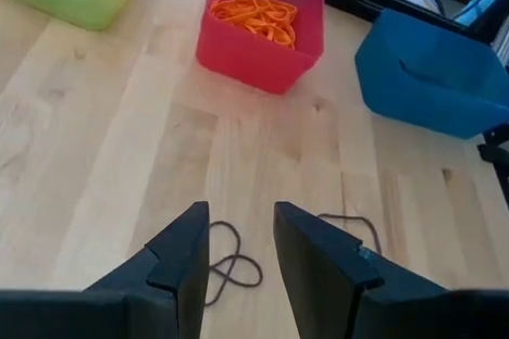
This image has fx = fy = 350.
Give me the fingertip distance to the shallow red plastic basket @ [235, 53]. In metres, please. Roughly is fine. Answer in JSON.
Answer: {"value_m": 0.28}
